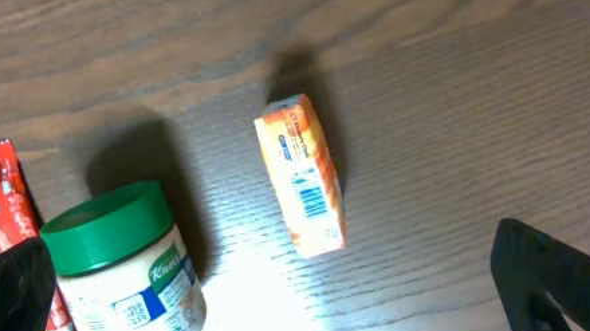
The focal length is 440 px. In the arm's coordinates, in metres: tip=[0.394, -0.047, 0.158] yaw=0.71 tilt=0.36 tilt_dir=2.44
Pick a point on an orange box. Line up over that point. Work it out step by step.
Orange box: pixel (294, 145)
Where the gripper would land: (277, 163)
Offset right in the picture ~ 0.008 m
Offset up in the picture ~ 0.009 m
Picture right, in the arm's axes = (cos(yaw), sin(yaw)) = (cos(0.71), sin(0.71)) = (0.758, 0.652)
Picture up, in the arm's axes = (-sin(yaw), cos(yaw)) = (-0.652, 0.758)
Move = offset right * picture right + offset up * picture up = 0.008 * (0.758, 0.652) + 0.009 * (-0.652, 0.758) = (0.000, 0.012) m
New position = tip + move = (0.394, -0.047) + (0.000, 0.012) = (0.394, -0.035) m
Length of the move = sqrt(0.000**2 + 0.012**2) = 0.012 m
Lined up before moving (within 0.02 m)? 0.012 < 0.02, so yes
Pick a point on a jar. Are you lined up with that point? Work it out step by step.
Jar: pixel (126, 278)
Where the gripper would land: (277, 163)
Offset right in the picture ~ -0.072 m
Offset up in the picture ~ -0.056 m
Picture right, in the arm's axes = (cos(yaw), sin(yaw)) = (cos(0.71), sin(0.71)) = (0.758, 0.652)
Picture up, in the arm's axes = (-sin(yaw), cos(yaw)) = (-0.652, 0.758)
Move = offset right * picture right + offset up * picture up = -0.072 * (0.758, 0.652) + (-0.056) * (-0.652, 0.758) = (-0.018, -0.089) m
New position = tip + move = (0.394, -0.047) + (-0.018, -0.089) = (0.376, -0.136) m
Length of the move = sqrt((-0.018)**2 + (-0.089)**2) = 0.091 m
Lined up (within 0.02 m)? 0.091 >= 0.02, so no
